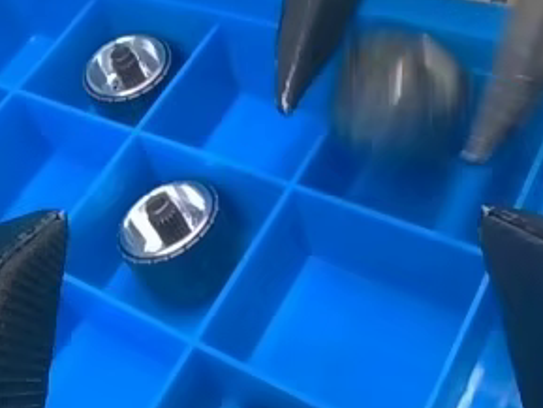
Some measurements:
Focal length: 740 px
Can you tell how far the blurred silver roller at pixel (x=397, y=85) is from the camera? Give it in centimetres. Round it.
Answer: It's 20 centimetres away.
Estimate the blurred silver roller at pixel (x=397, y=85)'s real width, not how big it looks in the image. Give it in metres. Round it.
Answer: The blurred silver roller at pixel (x=397, y=85): about 0.04 metres.
